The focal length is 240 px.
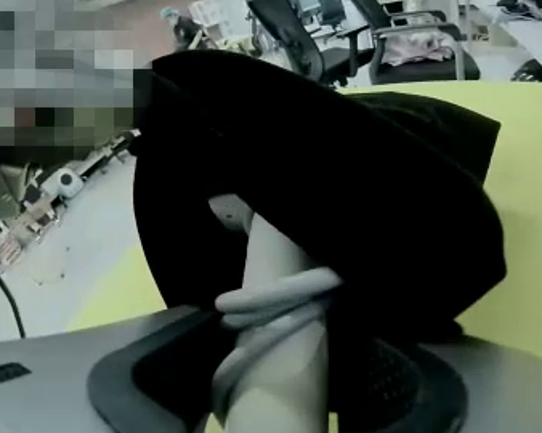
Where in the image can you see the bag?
(324, 190)

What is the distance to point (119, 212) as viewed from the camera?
2.037m

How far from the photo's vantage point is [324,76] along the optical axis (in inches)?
48.32

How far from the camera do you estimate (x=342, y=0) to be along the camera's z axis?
3650mm

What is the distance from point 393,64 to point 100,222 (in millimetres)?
2618

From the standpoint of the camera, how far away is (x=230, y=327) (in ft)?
0.292

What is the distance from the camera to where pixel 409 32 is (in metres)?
0.705

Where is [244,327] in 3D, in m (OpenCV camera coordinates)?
(-0.010, 0.042, 0.089)

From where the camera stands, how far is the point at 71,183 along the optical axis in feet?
9.506

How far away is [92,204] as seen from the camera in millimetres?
2461

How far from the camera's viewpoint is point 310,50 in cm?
114.8

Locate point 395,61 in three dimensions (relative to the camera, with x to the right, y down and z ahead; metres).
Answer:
(0.598, -0.729, 0.932)

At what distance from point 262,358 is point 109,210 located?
2586mm

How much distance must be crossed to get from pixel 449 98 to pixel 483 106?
5.1 centimetres

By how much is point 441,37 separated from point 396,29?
0.295 metres
